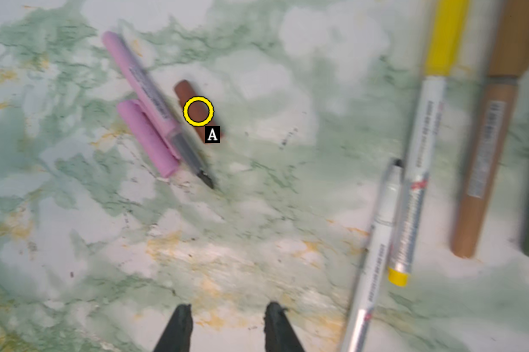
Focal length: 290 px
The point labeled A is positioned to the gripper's left.
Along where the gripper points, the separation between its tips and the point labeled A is 10.7 cm.
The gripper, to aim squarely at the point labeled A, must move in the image up.
